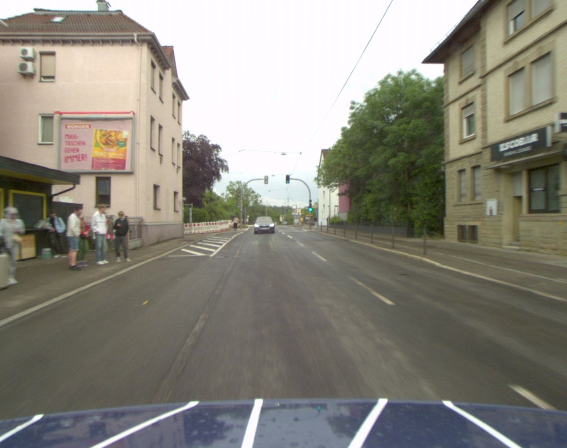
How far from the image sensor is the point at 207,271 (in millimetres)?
10836

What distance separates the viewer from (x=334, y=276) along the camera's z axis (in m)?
9.84

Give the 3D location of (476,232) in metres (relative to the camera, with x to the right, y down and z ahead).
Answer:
(9.43, 0.37, 18.88)

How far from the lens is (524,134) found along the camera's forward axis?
48.0 ft

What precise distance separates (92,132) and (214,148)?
23.3 meters

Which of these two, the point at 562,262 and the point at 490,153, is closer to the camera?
the point at 562,262

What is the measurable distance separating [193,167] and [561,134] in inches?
1221

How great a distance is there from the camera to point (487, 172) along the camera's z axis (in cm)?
1710

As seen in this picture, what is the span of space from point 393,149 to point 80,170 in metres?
18.6

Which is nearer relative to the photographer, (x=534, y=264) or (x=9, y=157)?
(x=534, y=264)

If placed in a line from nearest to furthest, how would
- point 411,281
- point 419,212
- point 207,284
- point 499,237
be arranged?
point 207,284, point 411,281, point 499,237, point 419,212

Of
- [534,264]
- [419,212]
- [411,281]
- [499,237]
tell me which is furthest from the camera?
[419,212]

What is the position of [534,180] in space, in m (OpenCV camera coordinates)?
(9.50, -1.69, 14.72)

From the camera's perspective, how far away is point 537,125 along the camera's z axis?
1407 cm

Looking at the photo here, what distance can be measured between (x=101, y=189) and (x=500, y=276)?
2075 centimetres

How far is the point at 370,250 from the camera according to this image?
1669cm

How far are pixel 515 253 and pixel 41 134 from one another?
75.0ft

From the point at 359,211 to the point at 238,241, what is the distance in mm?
20262

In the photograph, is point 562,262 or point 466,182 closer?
point 562,262

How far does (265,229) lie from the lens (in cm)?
3189

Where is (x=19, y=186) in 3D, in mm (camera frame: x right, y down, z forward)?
(-8509, -1206, 11177)

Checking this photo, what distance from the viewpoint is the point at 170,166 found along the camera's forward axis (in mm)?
22795

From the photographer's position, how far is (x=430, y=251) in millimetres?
16057
